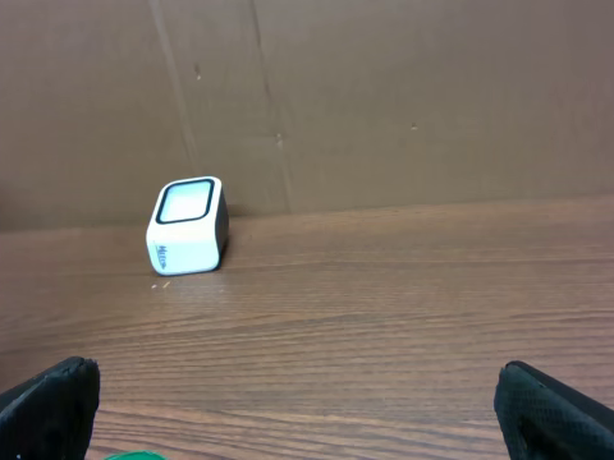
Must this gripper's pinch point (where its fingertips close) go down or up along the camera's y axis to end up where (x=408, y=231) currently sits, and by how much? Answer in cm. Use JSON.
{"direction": "up", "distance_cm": 3.2}

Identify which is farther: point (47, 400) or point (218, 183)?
point (218, 183)

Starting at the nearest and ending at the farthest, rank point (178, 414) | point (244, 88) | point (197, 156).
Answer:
point (178, 414) → point (244, 88) → point (197, 156)

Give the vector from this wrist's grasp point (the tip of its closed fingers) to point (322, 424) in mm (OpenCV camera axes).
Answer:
(13, 107, 205)

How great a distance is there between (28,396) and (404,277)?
0.411m

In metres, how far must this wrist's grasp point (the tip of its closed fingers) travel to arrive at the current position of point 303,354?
0.282

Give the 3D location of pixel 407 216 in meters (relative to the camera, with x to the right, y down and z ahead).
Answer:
(0.141, -0.019, 0.585)

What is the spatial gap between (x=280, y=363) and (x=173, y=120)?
432 mm

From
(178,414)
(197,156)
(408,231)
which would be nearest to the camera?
(178,414)

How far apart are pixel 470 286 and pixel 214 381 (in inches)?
10.36

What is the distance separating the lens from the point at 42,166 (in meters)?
0.719

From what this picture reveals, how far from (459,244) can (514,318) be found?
0.470ft

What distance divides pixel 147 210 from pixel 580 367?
64.2cm

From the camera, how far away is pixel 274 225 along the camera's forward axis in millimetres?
623

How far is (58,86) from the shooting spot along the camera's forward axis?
2.107 feet

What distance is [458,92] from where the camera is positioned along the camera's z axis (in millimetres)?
538

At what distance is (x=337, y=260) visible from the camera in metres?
0.506

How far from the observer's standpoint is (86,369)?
9.0 centimetres

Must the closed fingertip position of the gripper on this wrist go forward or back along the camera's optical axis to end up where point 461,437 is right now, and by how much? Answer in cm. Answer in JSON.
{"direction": "forward", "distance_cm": 18.0}

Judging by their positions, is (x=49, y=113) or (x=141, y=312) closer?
(x=141, y=312)

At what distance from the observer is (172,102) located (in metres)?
0.619

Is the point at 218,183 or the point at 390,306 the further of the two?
the point at 218,183

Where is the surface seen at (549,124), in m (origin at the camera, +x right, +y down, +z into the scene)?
(0.311, -0.136, 0.534)

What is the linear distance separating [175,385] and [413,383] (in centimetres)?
19.9

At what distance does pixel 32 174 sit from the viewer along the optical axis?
73.1cm

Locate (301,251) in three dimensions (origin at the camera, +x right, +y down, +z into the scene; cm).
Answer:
(-0.8, 2.7, 53.9)

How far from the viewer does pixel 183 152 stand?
651mm
